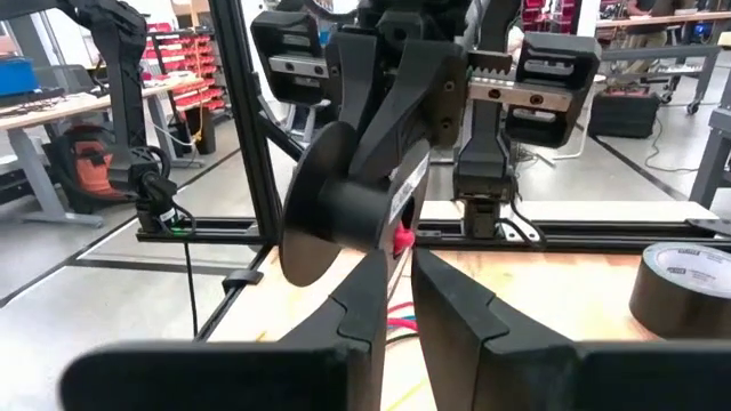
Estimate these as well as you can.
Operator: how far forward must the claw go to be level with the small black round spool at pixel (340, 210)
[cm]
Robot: About 3.0 centimetres, forward only.
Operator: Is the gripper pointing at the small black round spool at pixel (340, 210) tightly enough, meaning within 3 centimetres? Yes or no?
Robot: yes
